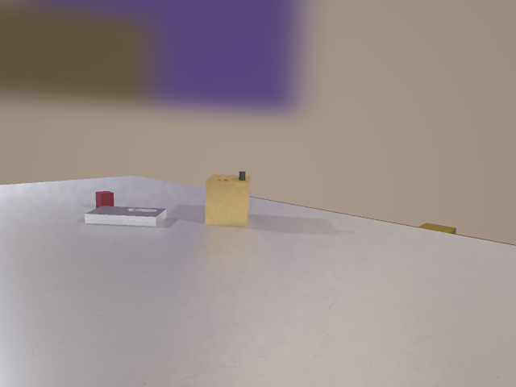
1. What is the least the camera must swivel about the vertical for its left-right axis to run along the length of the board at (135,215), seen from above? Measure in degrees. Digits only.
1
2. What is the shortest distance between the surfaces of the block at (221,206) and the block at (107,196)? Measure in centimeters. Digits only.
18.0
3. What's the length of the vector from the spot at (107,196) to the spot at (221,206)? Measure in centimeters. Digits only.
22.7
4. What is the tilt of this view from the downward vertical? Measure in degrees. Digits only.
81
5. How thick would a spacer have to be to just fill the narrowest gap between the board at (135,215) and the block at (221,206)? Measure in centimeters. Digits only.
7.2
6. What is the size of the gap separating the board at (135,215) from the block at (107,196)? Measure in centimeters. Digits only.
3.1
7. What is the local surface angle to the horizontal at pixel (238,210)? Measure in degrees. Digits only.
90
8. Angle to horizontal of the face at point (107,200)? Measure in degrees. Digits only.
90
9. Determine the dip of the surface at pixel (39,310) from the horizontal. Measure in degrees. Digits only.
0
